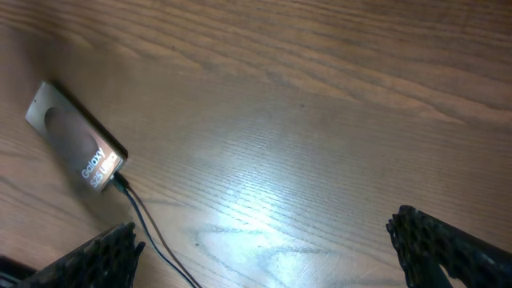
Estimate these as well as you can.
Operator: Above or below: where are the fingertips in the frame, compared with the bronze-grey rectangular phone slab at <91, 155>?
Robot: Below.
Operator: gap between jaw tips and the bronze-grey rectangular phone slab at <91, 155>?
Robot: About 35.2 centimeters.
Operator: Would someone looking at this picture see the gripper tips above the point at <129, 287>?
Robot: Yes.
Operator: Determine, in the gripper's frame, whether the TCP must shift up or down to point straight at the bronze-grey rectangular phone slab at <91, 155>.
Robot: Down.
